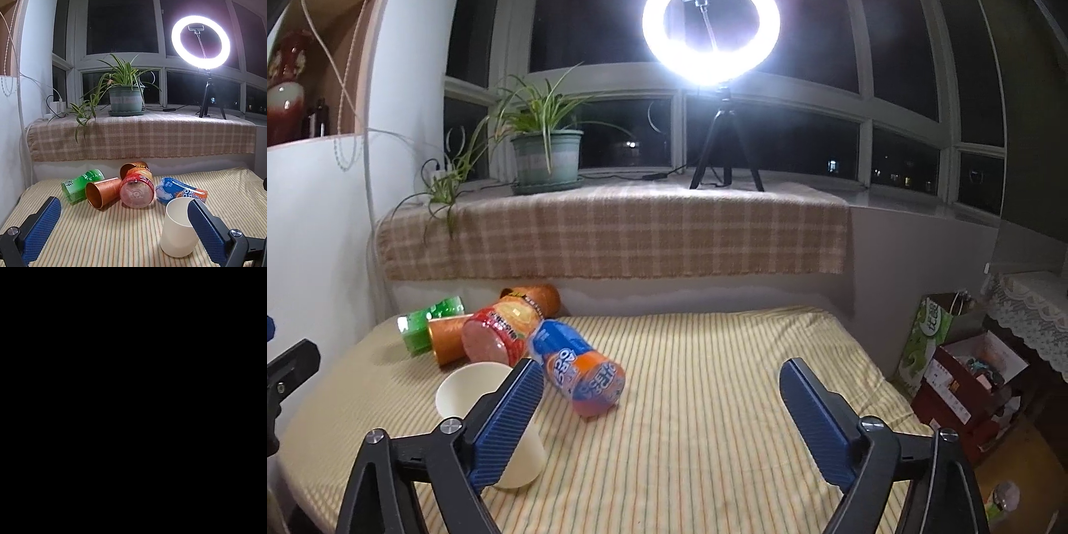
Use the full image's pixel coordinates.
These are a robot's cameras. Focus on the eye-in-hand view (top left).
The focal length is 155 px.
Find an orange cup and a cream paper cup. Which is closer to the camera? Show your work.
Orange cup: pixel (103, 194), depth ~ 35.6 cm
Cream paper cup: pixel (176, 229), depth ~ 20.2 cm
Depths: 20.2 < 35.6
Answer: cream paper cup
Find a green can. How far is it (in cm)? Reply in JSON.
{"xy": [82, 186], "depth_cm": 39.1}
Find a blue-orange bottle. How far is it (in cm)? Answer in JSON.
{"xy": [182, 191], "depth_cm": 33.3}
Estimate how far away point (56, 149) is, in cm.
50.8
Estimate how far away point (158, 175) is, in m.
0.551
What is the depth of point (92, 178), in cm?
41.6
